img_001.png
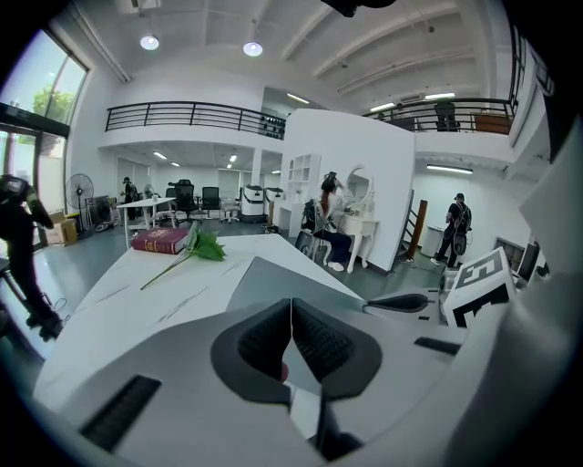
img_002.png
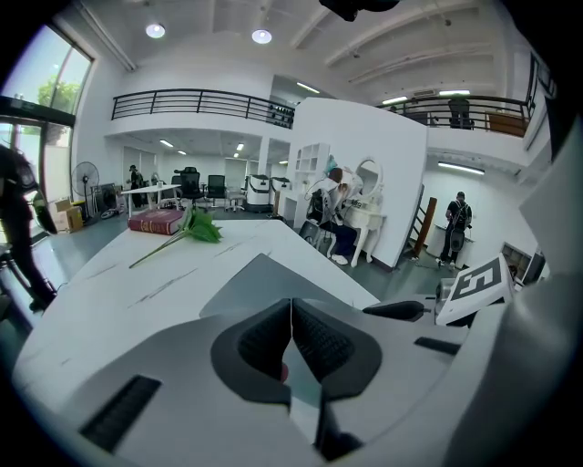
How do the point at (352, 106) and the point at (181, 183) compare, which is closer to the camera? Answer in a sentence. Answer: That would be the point at (352, 106).
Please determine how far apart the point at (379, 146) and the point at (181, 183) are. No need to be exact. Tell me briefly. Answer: Looks like 4.3 metres.
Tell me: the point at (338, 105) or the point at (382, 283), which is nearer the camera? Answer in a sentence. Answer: The nearer one is the point at (382, 283).
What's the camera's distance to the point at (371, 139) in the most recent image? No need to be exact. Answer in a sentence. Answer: It's 1.9 metres away.
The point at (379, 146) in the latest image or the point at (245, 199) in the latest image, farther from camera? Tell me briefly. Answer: The point at (245, 199) in the latest image.
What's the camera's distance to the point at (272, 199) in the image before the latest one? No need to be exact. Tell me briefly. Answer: 4.1 metres, roughly.
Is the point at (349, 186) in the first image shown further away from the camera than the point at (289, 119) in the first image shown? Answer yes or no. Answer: No
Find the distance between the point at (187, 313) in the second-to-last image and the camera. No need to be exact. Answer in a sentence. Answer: It's about 0.2 metres away.
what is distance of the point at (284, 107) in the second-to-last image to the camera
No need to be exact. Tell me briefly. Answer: 5.0 metres.
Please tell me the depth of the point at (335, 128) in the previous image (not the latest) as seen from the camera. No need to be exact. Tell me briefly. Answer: Approximately 2.4 metres.
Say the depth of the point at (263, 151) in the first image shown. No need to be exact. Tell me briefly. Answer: About 4.5 metres.
